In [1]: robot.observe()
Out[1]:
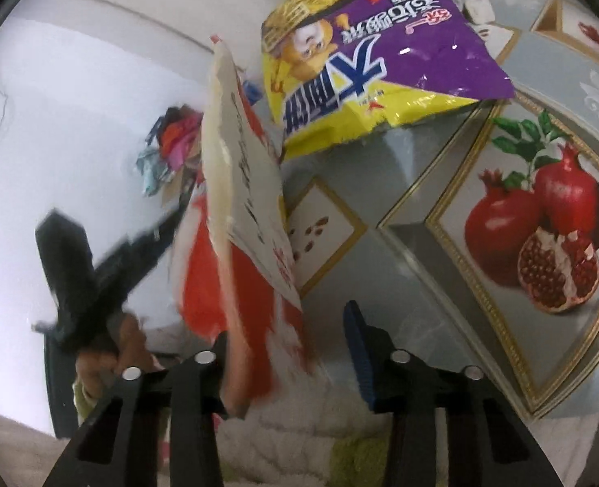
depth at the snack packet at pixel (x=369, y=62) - 0.117 m
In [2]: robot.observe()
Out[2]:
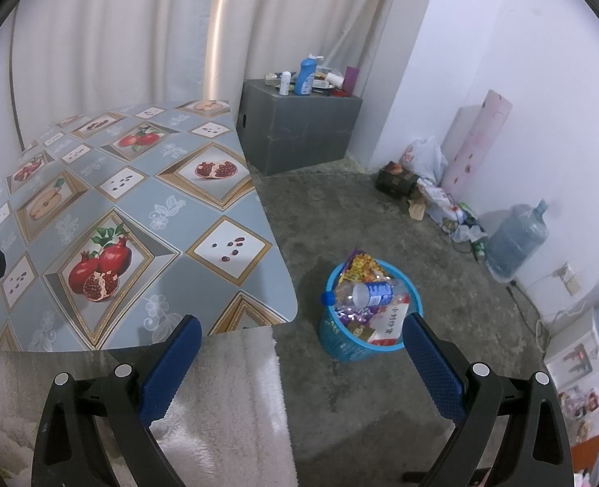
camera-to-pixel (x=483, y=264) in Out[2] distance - 1.062 m
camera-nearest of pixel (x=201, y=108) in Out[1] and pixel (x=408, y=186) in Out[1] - pixel (x=408, y=186) in Out[1]
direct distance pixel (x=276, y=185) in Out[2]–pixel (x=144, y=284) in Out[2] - 0.936 m
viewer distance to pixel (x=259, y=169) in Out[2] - 1.123 m
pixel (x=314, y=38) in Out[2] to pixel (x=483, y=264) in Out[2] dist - 1.489 m
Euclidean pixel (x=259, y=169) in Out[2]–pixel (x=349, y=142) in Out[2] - 0.559 m
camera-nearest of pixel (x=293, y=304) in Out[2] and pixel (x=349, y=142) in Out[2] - pixel (x=293, y=304) in Out[2]
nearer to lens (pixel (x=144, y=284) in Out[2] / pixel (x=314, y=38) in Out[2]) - pixel (x=144, y=284) in Out[2]
